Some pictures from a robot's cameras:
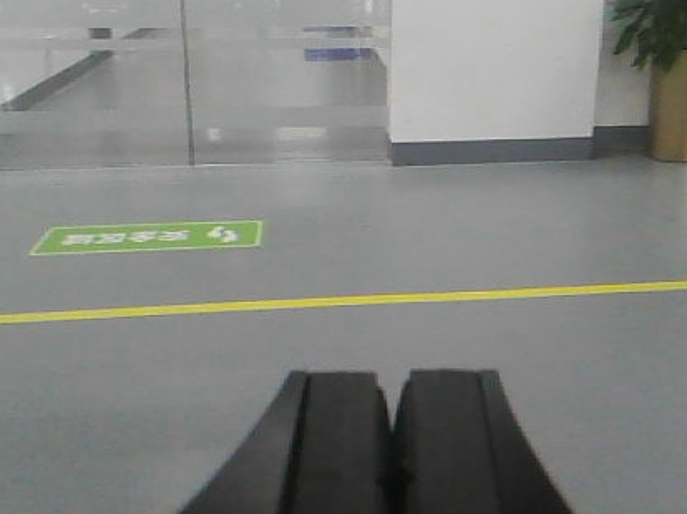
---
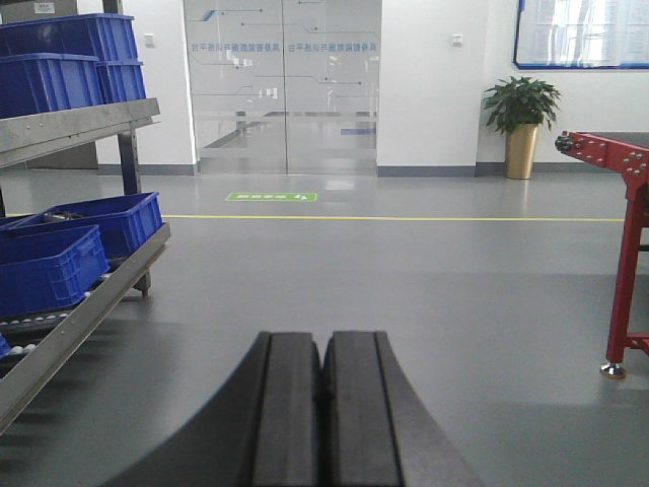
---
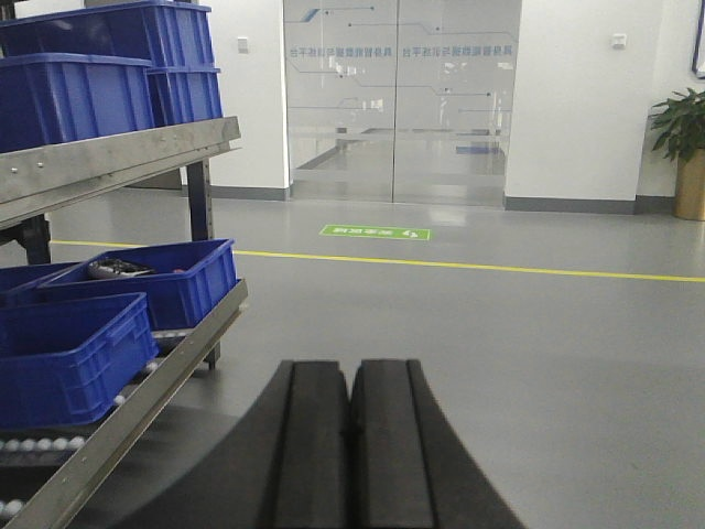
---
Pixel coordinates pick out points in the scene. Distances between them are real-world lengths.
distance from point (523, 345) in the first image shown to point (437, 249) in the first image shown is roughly 71 cm
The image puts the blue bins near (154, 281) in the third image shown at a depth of 155 cm.
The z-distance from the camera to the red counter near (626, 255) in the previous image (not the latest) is 166 cm.
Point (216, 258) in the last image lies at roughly 173 cm from the camera.
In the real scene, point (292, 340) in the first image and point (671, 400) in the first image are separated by 95 cm, point to point.
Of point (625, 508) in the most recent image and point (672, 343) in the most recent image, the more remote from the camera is point (672, 343) in the most recent image.
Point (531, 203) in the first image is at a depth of 327 cm.
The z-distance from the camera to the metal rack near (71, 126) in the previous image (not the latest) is 142 cm.
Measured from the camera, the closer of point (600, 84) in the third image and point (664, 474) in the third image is point (664, 474) in the third image.
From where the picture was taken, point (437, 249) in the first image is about 282 cm away.
